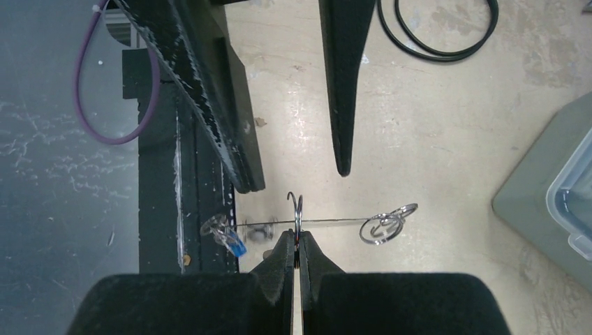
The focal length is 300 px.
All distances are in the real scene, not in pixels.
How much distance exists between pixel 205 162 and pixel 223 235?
0.298ft

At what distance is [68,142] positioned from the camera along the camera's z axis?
363mm

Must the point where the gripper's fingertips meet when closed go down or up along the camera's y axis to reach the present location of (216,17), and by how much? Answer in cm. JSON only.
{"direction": "up", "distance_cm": 7.6}

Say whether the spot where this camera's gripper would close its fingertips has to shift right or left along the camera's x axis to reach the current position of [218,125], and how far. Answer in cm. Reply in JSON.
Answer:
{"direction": "left", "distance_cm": 2.4}

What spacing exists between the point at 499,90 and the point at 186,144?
420 mm

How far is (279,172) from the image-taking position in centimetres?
37.9

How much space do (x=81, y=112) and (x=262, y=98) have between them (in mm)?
221

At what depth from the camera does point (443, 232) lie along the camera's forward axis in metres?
0.378

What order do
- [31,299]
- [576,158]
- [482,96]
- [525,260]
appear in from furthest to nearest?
[482,96]
[525,260]
[31,299]
[576,158]

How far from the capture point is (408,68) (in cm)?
40.7

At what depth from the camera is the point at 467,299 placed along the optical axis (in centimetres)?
3.2

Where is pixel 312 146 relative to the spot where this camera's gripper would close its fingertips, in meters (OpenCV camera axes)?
(0.016, -0.057, 0.237)

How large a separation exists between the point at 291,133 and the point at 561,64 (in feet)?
1.286

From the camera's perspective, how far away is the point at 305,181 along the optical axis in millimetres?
379

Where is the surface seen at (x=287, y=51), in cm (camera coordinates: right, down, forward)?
(-1.9, -15.9, 40.2)

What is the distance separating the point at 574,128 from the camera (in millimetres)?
325

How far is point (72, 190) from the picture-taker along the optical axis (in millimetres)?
356

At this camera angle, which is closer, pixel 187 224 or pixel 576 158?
pixel 576 158

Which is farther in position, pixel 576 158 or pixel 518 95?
pixel 518 95

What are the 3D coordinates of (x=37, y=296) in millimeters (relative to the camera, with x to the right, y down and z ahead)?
(-298, 141, 337)

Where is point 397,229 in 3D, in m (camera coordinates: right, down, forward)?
(0.118, 0.071, 0.373)

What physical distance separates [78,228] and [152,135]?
0.137m

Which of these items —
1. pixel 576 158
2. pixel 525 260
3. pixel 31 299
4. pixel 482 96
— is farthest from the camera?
pixel 482 96

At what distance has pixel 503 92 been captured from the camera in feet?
1.342

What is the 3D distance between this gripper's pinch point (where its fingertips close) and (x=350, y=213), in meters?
0.237

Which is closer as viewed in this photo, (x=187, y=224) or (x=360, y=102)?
(x=187, y=224)

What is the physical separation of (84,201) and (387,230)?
1.197ft
